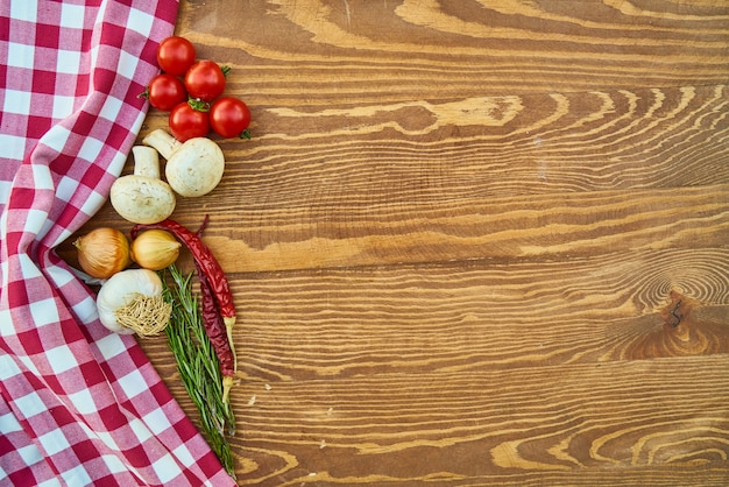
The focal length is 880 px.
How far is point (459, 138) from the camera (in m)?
0.82
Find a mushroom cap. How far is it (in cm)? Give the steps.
Position in the image: (142, 199)
Edge pixels: (111, 192), (174, 205)
Size in the image = √((174 − 111)² + (205 − 192)²) = 64 px
Actual size ≈ 5.6 cm
Distance from the camera = focal length × actual size / size in the image = 880 × 5.6 / 64 = 77.0 cm
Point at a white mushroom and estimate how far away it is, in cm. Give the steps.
Position in the image: (189, 162)
Edge pixels: (147, 135), (219, 182)
Size in the image = √((219 − 147)² + (182 − 135)²) = 86 px
Actual size ≈ 7.5 cm
Distance from the camera = focal length × actual size / size in the image = 880 × 7.5 / 86 = 76.7 cm
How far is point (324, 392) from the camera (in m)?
0.82
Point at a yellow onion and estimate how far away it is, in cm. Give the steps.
Position in the image: (103, 252)
Edge pixels: (78, 253), (128, 251)
Size in the image = √((128 − 78)² + (253 − 251)²) = 50 px
Actual size ≈ 4.4 cm
Distance from the camera = focal length × actual size / size in the image = 880 × 4.4 / 50 = 77.4 cm
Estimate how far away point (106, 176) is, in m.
0.79
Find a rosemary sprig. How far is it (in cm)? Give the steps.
Position in the image: (199, 366)
Edge pixels: (171, 266), (234, 478)
Size in the image = √((234 − 171)² + (478 − 266)²) = 221 px
Actual size ≈ 20.0 cm
Distance from the camera = focal length × actual size / size in the image = 880 × 20.0 / 221 = 79.6 cm
